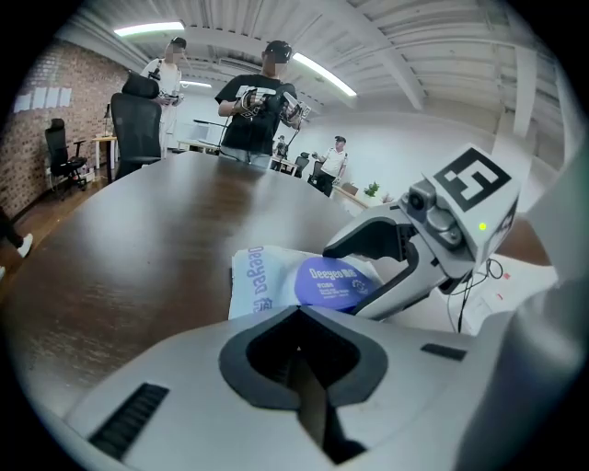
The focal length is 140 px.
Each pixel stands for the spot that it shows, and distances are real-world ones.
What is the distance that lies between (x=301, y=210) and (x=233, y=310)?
350 mm

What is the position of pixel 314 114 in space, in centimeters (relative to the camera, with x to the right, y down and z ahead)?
(63.3, -426.4, 391.7)

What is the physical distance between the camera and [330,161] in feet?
8.046

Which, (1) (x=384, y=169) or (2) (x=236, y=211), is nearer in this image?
(2) (x=236, y=211)

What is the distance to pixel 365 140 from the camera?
2.381 metres

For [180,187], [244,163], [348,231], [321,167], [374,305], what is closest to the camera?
[374,305]

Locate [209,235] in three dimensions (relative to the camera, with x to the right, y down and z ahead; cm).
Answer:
(-12.9, -0.1, 18.6)

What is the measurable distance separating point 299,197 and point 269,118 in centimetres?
61.9

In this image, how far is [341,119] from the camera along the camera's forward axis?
2.871 metres

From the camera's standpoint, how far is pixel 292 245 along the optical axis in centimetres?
24.8

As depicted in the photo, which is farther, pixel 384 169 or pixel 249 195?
pixel 384 169

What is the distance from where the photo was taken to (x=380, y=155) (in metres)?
2.142

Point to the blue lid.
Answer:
[332, 281]

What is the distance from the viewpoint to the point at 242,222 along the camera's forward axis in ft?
0.814

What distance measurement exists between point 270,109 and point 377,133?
2590 mm

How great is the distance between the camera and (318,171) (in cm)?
286.1

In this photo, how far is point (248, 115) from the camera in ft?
2.135
